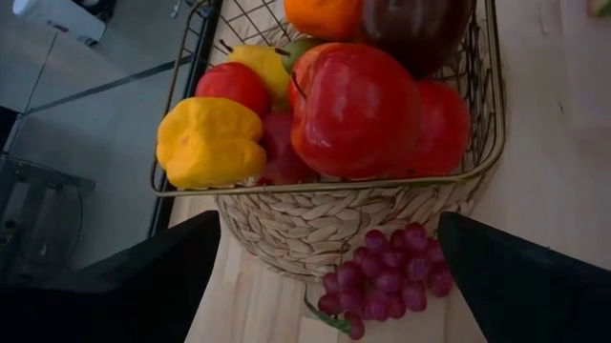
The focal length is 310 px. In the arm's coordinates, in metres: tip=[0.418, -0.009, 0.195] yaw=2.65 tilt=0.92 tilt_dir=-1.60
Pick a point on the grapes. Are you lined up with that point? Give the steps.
Grapes: pixel (387, 281)
Spot straight below the gripper: (424, 276)
Error right in the picture ≈ -0.026 m
Error up in the picture ≈ -0.003 m
Picture right, in the arm's axes = (cos(yaw), sin(yaw)) = (cos(2.65), sin(2.65)) = (-0.882, 0.472)
Picture up, in the arm's axes = (-sin(yaw), cos(yaw)) = (-0.472, -0.882)
Move = error right × picture right + error up × picture up = -0.026 × (-0.882, 0.472) + (-0.003) × (-0.472, -0.882) = (0.024, -0.010) m
Target = tip + move = (0.418, -0.009) + (0.024, -0.010) = (0.442, -0.019) m
Distance to move = √(0.024² + (-0.010)²) = 0.026 m
Lined up (within 0.02 m)? 0.026 ≥ 0.02, so no
